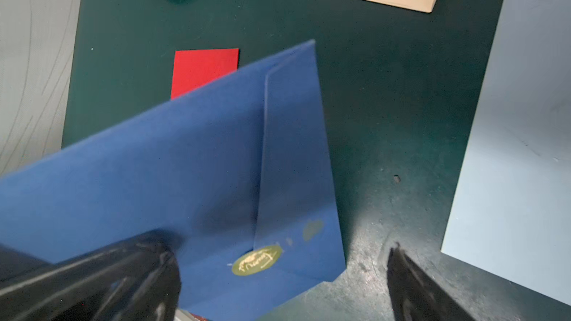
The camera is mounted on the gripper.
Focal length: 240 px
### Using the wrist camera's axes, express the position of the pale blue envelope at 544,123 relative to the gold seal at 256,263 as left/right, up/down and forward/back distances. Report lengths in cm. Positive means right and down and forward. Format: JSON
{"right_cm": 19.5, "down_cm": -7.5, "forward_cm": 2.8}

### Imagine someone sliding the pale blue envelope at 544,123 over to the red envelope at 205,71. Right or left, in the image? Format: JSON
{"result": "left"}

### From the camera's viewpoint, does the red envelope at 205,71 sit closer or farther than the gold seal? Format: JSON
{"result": "farther"}

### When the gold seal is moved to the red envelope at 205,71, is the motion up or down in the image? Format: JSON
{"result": "up"}

